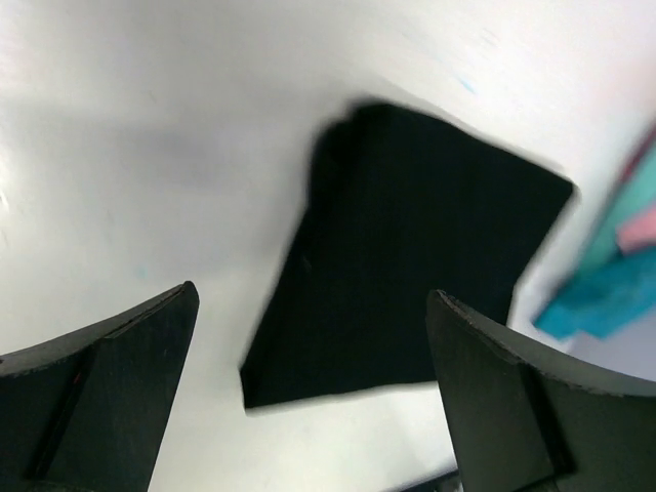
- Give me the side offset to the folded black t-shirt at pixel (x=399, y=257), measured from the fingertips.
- 6.2 cm right, roughly.
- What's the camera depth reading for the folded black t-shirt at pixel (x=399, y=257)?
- Maybe 31.8 cm.
